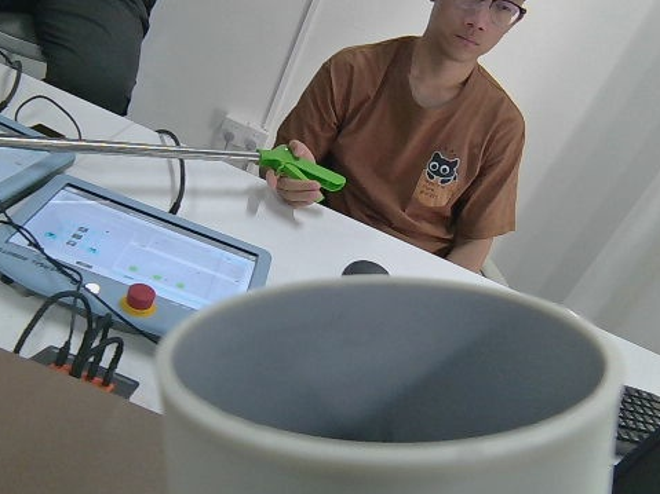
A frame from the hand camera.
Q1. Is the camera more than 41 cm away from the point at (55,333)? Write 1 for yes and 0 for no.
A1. 1

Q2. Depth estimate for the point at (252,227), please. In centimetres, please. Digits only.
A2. 96.1

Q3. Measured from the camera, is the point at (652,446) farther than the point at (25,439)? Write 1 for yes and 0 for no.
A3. 1

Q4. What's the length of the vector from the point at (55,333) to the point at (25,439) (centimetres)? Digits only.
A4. 23.6

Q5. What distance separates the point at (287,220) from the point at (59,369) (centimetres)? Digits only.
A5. 52.0

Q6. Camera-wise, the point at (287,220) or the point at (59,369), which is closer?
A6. point at (59,369)

